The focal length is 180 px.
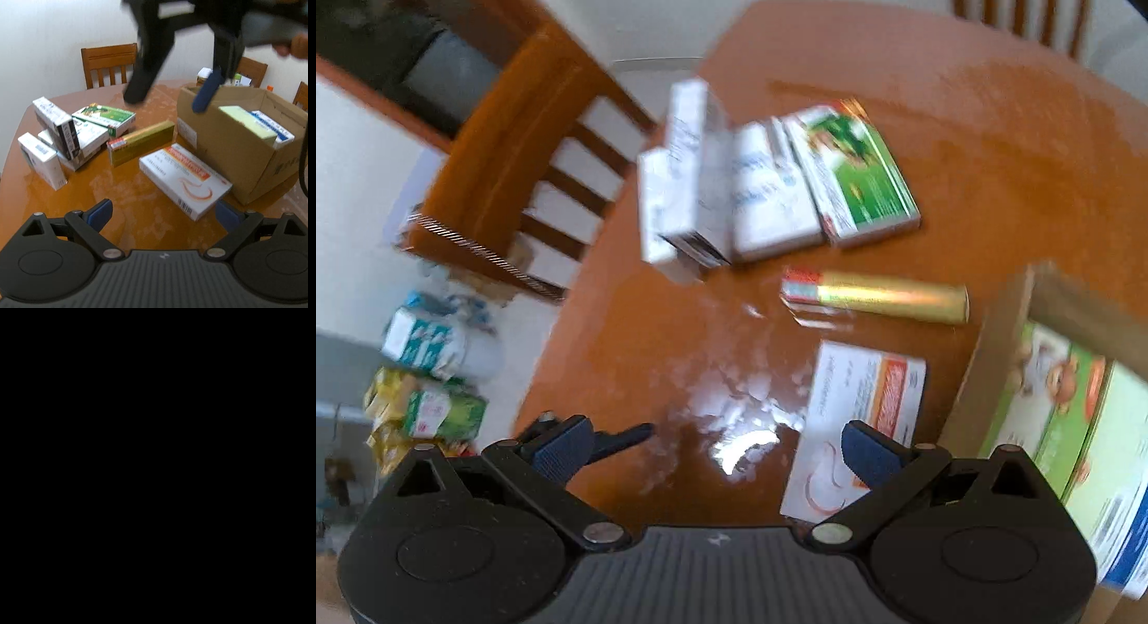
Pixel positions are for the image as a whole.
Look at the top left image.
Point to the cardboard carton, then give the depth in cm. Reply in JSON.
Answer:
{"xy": [235, 152], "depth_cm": 22.8}

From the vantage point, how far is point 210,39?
3.925 feet

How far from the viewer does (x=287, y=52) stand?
9.8 centimetres

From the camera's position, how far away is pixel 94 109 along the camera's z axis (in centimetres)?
36.1

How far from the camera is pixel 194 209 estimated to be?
20.9 cm

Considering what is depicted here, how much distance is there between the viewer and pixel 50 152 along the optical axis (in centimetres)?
21.8

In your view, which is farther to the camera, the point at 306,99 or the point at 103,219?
the point at 306,99

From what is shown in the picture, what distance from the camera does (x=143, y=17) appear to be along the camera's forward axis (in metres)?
0.07

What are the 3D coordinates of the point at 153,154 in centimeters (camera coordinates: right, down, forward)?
(-0.1, 0.1, 28.4)

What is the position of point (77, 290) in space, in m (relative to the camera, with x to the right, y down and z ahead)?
(-0.024, 0.041, 0.038)

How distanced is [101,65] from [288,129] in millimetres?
1053

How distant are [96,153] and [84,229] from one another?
24.9cm

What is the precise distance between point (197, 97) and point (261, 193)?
18.0 cm

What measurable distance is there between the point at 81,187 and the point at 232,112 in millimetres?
337

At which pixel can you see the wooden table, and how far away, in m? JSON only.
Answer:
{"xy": [128, 204], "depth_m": 0.232}

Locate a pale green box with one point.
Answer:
(249, 123)

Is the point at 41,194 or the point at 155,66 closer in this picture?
the point at 155,66

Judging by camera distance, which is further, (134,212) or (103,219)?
(134,212)

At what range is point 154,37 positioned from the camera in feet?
0.27

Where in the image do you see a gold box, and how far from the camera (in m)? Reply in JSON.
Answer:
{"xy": [140, 142], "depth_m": 0.296}

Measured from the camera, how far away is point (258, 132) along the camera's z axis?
294mm
